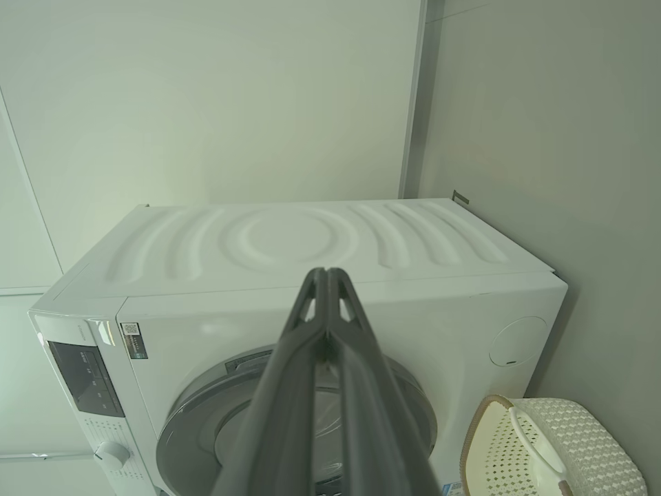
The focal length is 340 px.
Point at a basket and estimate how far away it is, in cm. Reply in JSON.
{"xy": [533, 452], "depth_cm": 45.7}
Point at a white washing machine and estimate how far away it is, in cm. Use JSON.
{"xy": [160, 317], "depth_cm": 45.5}
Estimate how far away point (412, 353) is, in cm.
57.5
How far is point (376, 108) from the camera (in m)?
1.023
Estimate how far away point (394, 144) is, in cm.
107.8
